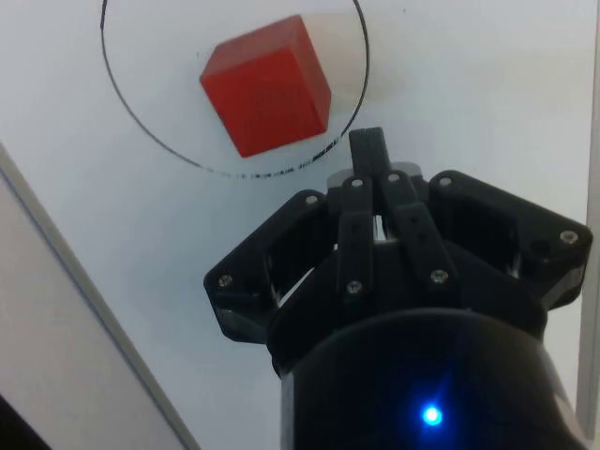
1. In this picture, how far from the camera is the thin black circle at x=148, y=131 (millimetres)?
Its depth is about 358 mm.
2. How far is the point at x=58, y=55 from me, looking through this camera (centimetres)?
The point at x=58, y=55 sits about 33.1 cm away.
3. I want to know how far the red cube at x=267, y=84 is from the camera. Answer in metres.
Roughly 0.270 m from the viewpoint.
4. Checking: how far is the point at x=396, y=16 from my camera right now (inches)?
I'd say 11.8 in.
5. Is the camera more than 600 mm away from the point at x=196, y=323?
no
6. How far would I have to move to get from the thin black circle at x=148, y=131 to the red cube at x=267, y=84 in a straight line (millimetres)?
Somewhere around 119 mm.
